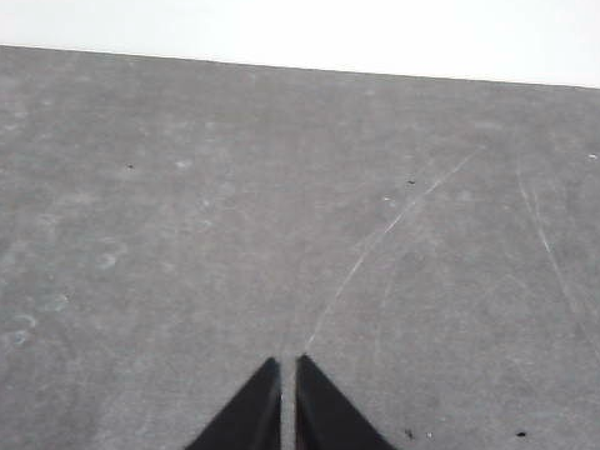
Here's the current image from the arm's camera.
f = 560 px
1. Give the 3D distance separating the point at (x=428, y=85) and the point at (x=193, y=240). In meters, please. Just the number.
0.441
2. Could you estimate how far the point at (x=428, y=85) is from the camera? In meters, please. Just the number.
0.700
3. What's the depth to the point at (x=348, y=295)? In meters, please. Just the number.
0.337
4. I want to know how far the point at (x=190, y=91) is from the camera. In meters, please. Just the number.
0.604
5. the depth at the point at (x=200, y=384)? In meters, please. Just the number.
0.267
